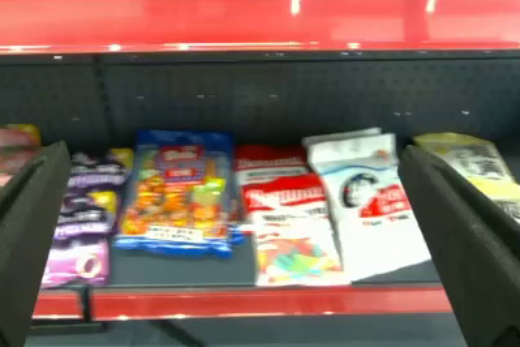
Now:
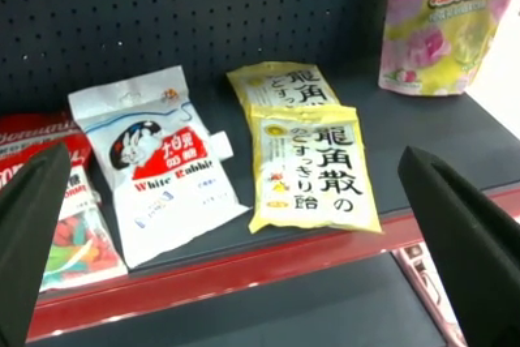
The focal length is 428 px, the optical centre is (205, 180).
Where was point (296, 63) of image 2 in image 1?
[474, 137]
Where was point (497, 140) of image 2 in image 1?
out of view
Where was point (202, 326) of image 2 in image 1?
[338, 331]
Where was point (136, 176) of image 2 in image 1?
[361, 215]
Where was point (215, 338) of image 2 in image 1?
[348, 343]
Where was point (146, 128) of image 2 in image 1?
[367, 179]
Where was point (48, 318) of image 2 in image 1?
[293, 303]
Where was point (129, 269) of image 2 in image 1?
[352, 281]
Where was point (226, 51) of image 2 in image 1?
[419, 121]
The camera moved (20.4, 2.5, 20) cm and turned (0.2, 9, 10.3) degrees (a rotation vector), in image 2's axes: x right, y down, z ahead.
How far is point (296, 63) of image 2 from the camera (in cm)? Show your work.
In image 1: (474, 137)
Lens distortion: small
Corrected for the turn = (474, 137) rotated by (-0.2, -9, -10.3) degrees = (378, 104)
Parallax in x = 378 - 296 = 82 px
Pixels from centre = 378 - 205 = 173 px
Depth = (focal length * move right - pixels from centre * move ahead) / parallax = (428 * 20.4 - 173 * 20) / 82 = (8731.2 - 3460) / 82 = 5271.2 / 82 = 64.3 cm
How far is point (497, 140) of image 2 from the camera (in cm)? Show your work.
In image 1: out of view, so can't triangulate
Depth by eye ≈ 54.3 cm
